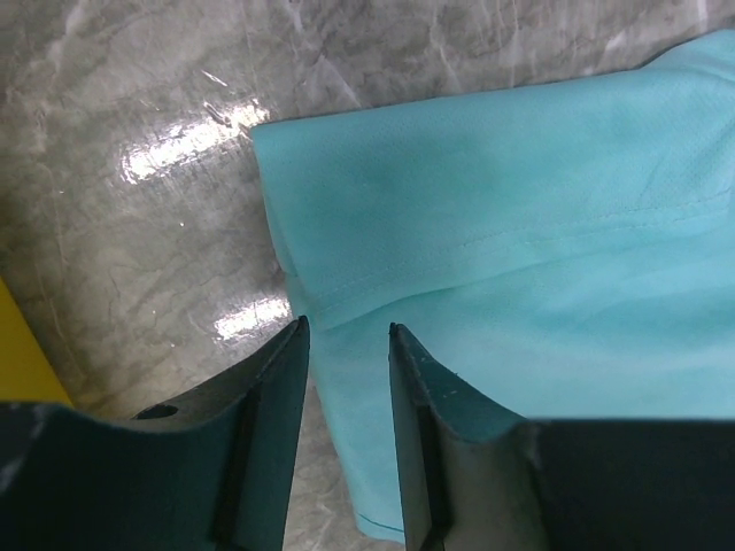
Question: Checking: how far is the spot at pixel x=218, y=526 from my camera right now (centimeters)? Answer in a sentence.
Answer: From the lens, the spot at pixel x=218, y=526 is about 6.9 centimeters away.

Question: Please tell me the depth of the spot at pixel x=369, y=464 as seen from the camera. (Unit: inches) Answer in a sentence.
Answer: The camera sees the spot at pixel x=369, y=464 at a depth of 8.1 inches.

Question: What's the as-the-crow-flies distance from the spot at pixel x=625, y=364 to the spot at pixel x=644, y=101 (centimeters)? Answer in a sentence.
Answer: The real-world distance between the spot at pixel x=625, y=364 and the spot at pixel x=644, y=101 is approximately 12.1 centimeters.

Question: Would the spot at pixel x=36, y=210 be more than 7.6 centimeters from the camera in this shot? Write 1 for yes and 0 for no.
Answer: 1

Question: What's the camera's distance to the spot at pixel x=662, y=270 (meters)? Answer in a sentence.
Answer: From the viewpoint of this photo, the spot at pixel x=662, y=270 is 0.187 meters away.

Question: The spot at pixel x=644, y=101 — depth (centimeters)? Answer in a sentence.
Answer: Relative to the camera, the spot at pixel x=644, y=101 sits at a depth of 14.9 centimeters.

